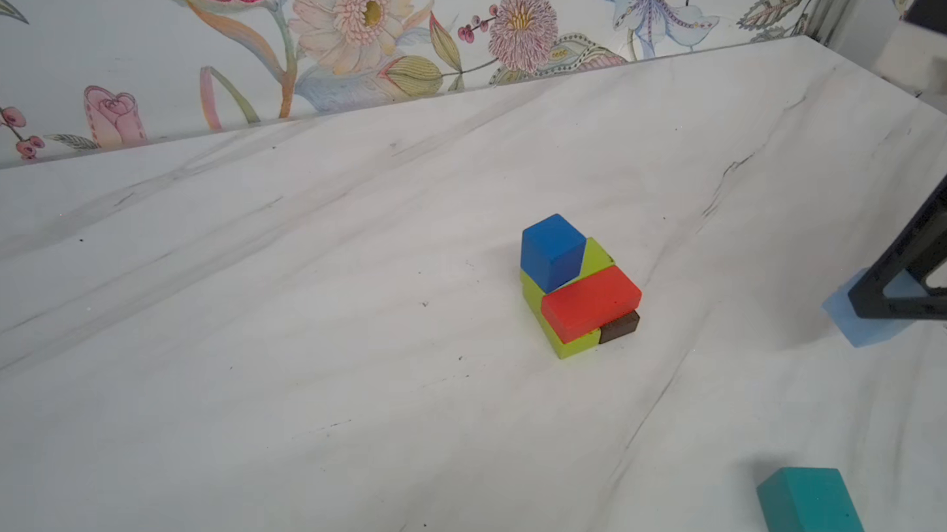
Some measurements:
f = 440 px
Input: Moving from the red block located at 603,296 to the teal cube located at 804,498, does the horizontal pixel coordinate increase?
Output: yes
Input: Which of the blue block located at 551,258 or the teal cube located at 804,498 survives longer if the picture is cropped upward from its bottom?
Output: the blue block
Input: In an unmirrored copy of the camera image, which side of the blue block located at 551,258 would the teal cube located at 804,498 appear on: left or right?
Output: right
